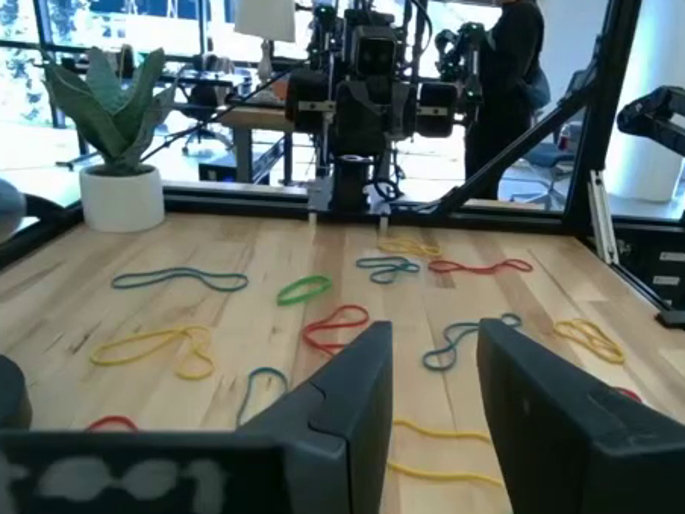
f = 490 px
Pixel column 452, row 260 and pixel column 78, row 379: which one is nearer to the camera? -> Pixel column 78, row 379 is the nearer one.
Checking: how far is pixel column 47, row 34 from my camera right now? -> Roughly 4142 mm from the viewpoint.
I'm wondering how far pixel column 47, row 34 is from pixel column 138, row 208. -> Approximately 4387 mm.
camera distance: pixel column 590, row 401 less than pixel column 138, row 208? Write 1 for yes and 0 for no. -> 1
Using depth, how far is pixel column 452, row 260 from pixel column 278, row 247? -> It's about 230 mm.
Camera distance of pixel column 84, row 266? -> 581 mm from the camera.
